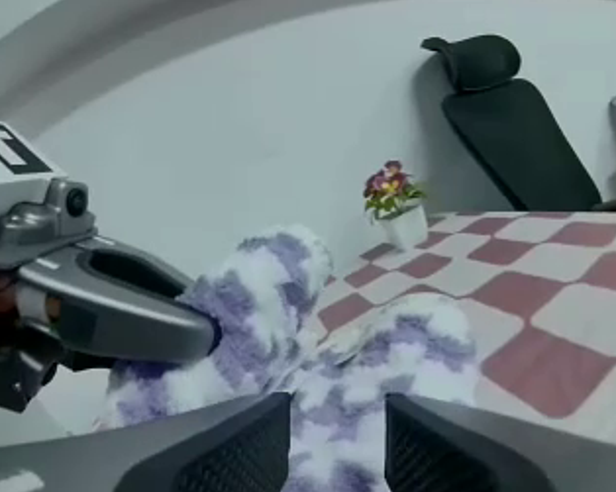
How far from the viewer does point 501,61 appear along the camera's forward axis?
24.42 inches

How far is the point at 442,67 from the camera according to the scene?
2.284 ft

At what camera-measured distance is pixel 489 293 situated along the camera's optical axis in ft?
0.902

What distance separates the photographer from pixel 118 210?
1.887 feet

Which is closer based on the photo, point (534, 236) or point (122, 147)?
point (534, 236)

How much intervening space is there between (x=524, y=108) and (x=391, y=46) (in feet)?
1.318

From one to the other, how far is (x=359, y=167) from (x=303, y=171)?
13.6 centimetres

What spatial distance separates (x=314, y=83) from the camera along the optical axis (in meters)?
0.635

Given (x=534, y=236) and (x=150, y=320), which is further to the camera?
(x=534, y=236)

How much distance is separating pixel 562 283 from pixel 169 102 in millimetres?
730

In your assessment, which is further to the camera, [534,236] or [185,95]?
[185,95]

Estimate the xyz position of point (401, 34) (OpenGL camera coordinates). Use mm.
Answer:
(237, 565, -665)

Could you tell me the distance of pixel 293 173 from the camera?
644 mm

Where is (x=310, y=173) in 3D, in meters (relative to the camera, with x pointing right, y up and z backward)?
(0.006, 0.163, -0.652)

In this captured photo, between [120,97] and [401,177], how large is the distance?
1.989ft

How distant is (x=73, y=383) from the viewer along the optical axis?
488 millimetres

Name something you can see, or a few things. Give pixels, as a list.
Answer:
- towel (338, 473)

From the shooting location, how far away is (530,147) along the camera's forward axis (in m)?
0.591
